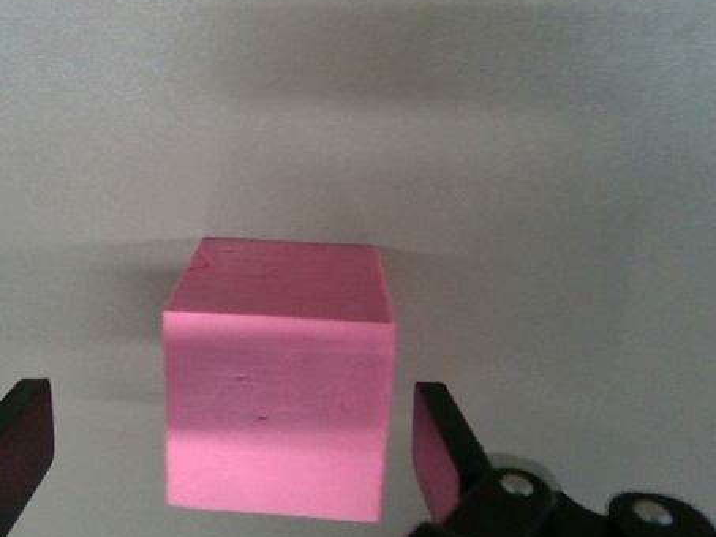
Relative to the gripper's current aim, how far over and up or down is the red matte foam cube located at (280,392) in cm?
right: 1.3, then up: 0.8
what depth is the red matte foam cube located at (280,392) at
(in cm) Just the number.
16.0
